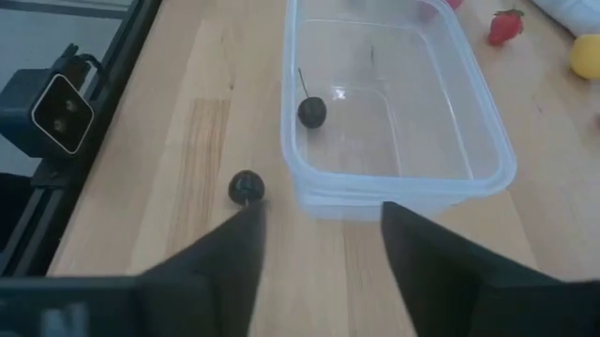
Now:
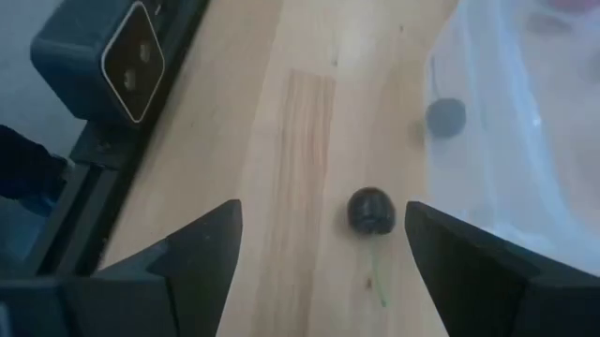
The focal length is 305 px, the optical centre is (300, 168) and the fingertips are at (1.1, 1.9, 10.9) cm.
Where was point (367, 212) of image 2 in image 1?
[239, 186]
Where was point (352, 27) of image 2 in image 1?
[245, 59]
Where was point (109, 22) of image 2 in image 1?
[37, 91]
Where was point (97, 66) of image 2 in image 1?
[28, 120]
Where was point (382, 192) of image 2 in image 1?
[252, 172]
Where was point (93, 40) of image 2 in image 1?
[26, 103]
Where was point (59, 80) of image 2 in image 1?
[11, 134]
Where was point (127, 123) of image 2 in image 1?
[65, 155]
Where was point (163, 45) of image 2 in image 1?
[99, 96]
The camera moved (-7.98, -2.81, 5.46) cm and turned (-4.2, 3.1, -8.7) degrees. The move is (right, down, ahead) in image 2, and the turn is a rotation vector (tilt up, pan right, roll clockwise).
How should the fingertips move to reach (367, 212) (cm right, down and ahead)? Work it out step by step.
Same point in image 1: (239, 186)
Lens distortion: small
Without the rotation = (239, 186) rotated by (4.2, -3.1, 8.7) degrees = (221, 153)
Shift in x = 221 − 367 = -146 px
Pixels from centre = 221 − 300 = -79 px
Depth = (focal length × move right − pixels from centre × move ahead) / shift = (305 × (-7.98) − (-79) × 5.46) / (-146) = (-2433.9 − (-431.34)) / (-146) = -2002.56 / (-146) = 13.7 cm
Right of the camera = (x − centre x) × depth / focal length = (367 − 300) × 13.7 / 305 = 3.0 cm
Down from the camera = (y − centre y) × depth / focal length = (212 − 168) × 13.7 / 305 = 2.0 cm
From the fingertips = (right, down, depth) − fingertips = (3.0, 2.0, 13.7) − (1.1, 1.9, 10.9) = (1.9, 0.1, 2.8) cm
Between the fingers? no
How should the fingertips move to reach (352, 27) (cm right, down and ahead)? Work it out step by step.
Same point in image 1: (245, 59)
Lens distortion: small
Without the rotation = (245, 59) rotated by (4.2, -3.1, 8.7) degrees = (246, 23)
Shift in x = 246 − 352 = -106 px
Pixels from centre = 246 − 300 = -54 px
Depth = (focal length × move right − pixels from centre × move ahead) / shift = (305 × (-7.98) − (-54) × 5.46) / (-106) = (-2433.9 − (-294.84)) / (-106) = -2139.06 / (-106) = 20.2 cm
Right of the camera = (x − centre x) × depth / focal length = (352 − 300) × 20.2 / 305 = 3.4 cm
Down from the camera = (y − centre y) × depth / focal length = (27 − 168) × 20.2 / 305 = -9.3 cm
From the fingertips = (right, down, depth) − fingertips = (3.4, -9.3, 20.2) − (1.1, 1.9, 10.9) = (2.3, -11.2, 9.3) cm
Between the fingers? no
